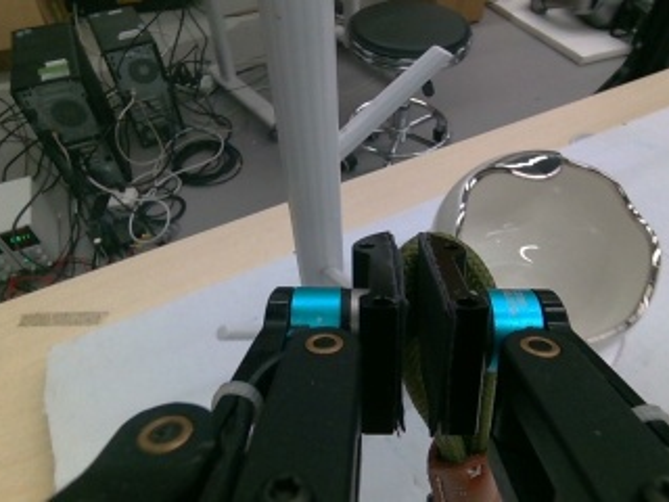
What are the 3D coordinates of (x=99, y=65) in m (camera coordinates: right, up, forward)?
(-0.789, 0.623, 1.569)

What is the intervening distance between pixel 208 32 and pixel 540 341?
2337mm

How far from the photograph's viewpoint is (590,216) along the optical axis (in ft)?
0.944

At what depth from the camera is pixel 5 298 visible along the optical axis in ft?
4.044

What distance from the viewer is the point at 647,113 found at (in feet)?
1.739

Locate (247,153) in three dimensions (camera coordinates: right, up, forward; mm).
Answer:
(-299, 338, 1598)

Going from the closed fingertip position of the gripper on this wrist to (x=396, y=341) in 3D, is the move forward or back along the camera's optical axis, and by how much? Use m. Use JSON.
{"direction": "back", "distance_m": 0.031}

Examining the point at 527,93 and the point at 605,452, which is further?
the point at 527,93

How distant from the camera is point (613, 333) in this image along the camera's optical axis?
0.784 feet

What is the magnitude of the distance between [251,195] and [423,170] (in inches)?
41.78

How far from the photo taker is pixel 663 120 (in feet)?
1.620

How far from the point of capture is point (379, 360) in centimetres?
8.3

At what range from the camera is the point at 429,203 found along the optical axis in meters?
0.419

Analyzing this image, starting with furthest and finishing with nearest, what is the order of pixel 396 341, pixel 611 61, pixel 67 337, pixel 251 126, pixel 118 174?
1. pixel 611 61
2. pixel 251 126
3. pixel 118 174
4. pixel 67 337
5. pixel 396 341

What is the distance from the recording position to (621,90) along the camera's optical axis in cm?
57.0

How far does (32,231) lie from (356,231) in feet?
3.652

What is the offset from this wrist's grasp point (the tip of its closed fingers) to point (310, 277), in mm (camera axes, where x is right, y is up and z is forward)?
(-26, -4, 80)

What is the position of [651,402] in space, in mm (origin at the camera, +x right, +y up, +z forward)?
(208, -100, 283)

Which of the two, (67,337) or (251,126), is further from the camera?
(251,126)

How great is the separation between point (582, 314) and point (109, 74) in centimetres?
153.7

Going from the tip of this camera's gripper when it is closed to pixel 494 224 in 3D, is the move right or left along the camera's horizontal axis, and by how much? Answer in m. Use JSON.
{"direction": "right", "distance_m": 0.092}

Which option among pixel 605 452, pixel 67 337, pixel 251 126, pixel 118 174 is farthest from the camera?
pixel 251 126

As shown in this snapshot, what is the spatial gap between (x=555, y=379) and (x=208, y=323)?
0.308 metres

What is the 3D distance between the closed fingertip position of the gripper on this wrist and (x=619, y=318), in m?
0.203

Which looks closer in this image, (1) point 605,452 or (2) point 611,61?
(1) point 605,452

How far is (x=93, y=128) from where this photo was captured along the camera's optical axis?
131.4 centimetres

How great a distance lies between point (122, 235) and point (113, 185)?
18.8cm
